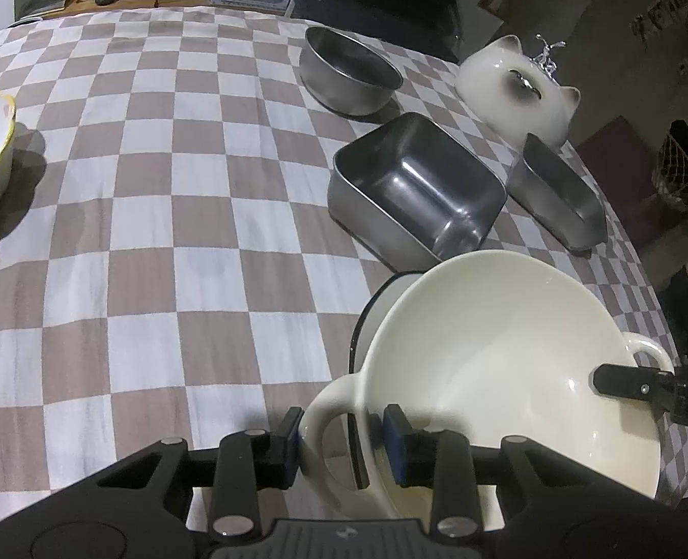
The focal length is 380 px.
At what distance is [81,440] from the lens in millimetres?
134

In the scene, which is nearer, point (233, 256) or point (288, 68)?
point (233, 256)

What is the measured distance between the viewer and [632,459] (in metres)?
0.160

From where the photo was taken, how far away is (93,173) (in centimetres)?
20.6

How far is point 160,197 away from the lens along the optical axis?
0.217m

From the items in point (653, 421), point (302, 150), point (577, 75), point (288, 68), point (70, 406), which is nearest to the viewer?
point (70, 406)

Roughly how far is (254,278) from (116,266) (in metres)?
0.081

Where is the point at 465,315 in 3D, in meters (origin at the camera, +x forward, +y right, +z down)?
(0.200, 0.067, 0.019)

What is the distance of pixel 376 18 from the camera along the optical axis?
60.29 inches

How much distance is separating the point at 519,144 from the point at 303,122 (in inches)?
12.04

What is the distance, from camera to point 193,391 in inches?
6.65

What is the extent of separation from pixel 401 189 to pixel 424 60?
32.7 cm

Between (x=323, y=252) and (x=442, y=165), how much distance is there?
14.3 cm

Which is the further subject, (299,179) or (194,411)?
(299,179)

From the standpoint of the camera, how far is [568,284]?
0.667 feet

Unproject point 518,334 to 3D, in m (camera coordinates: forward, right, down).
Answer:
(0.211, 0.105, 0.031)

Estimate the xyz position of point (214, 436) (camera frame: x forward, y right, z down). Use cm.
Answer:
(16.2, -6.2, 7.3)

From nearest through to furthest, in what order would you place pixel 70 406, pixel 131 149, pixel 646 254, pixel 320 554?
pixel 320 554, pixel 70 406, pixel 131 149, pixel 646 254

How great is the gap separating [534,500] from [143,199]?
0.797ft

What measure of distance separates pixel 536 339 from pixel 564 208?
8.02 inches

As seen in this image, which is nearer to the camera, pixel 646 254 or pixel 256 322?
pixel 256 322

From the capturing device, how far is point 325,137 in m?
0.305

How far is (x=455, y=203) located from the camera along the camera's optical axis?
31.7cm
